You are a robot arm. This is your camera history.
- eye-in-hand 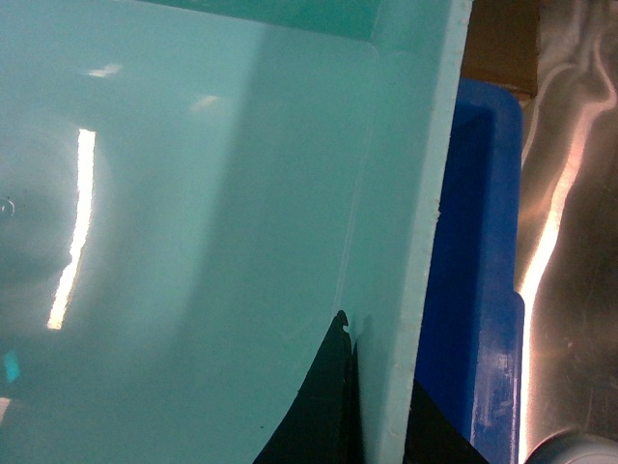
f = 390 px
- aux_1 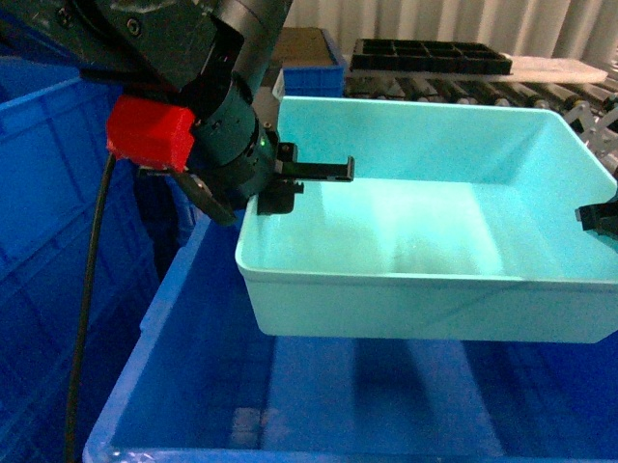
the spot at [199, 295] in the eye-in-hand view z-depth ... 157 mm
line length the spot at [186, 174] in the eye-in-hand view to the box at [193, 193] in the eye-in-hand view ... 9 mm
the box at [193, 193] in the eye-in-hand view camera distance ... 164 mm
